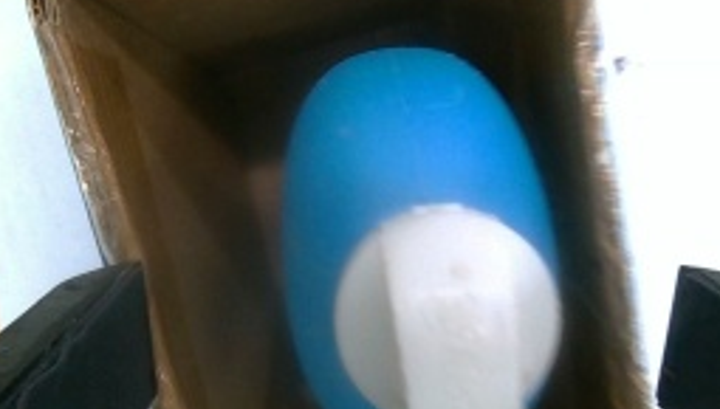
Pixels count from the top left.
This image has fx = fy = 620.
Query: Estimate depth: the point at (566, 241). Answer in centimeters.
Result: 13.5cm
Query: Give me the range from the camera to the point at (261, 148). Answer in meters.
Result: 0.277m
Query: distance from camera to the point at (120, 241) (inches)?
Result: 4.7in
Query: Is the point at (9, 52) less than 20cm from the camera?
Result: No
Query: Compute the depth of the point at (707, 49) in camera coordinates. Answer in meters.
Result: 0.277m
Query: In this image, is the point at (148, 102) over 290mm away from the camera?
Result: No
